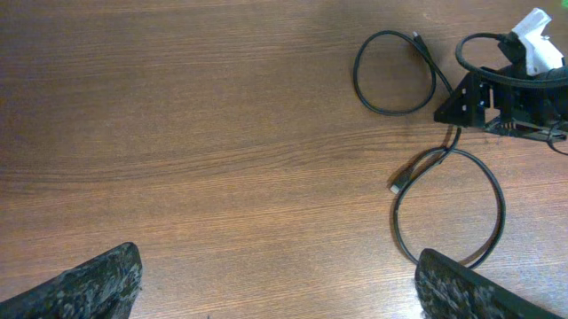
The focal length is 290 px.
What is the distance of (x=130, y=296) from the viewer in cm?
8.8

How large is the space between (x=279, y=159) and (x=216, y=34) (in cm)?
22.5

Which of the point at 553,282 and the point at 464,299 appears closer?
the point at 464,299

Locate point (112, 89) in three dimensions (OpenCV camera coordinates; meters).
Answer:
(-0.256, -0.104, 0.424)

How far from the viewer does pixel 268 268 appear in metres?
0.375

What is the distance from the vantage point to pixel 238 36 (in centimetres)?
45.2

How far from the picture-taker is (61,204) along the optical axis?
383mm

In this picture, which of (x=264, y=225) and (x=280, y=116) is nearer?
(x=264, y=225)

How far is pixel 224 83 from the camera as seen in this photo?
43.2cm

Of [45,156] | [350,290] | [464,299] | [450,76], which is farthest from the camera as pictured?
[450,76]

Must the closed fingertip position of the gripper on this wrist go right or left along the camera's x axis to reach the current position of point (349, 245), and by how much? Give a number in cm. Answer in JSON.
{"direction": "right", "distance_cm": 8.7}

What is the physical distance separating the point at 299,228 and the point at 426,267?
0.304 meters

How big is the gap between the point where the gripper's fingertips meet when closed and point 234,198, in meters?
0.307

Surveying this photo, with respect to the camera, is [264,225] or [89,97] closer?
[264,225]

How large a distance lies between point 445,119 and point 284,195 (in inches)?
9.36

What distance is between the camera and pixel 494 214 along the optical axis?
0.402 metres

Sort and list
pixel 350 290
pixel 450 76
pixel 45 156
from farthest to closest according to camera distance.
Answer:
pixel 450 76
pixel 45 156
pixel 350 290

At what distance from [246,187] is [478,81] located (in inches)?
12.18

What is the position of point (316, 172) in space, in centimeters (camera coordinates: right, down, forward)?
(4.4, 1.8, 40.6)

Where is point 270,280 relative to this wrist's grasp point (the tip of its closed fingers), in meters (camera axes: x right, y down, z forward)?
(-0.018, 0.122, 0.276)

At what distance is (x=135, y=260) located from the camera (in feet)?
0.297

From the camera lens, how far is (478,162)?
1.368 ft

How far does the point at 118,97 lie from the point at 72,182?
134 millimetres

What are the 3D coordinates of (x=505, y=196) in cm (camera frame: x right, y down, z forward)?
(31.6, 5.2, 40.9)

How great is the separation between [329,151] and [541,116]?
0.236m

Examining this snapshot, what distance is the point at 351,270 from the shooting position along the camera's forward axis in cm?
37.8

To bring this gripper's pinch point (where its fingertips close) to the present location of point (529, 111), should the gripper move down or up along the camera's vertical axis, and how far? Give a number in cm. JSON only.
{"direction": "up", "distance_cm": 8.5}
